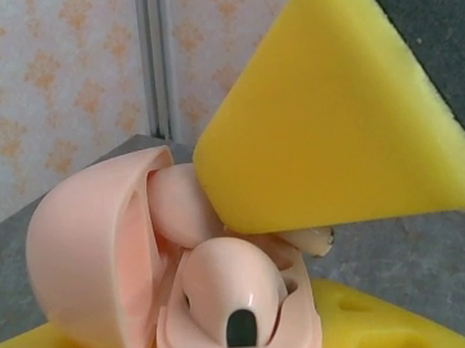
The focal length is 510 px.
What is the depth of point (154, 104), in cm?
83.7
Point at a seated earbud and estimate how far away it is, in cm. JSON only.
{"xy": [233, 283], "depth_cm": 5.7}
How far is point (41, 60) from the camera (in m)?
0.634
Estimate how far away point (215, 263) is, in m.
0.060
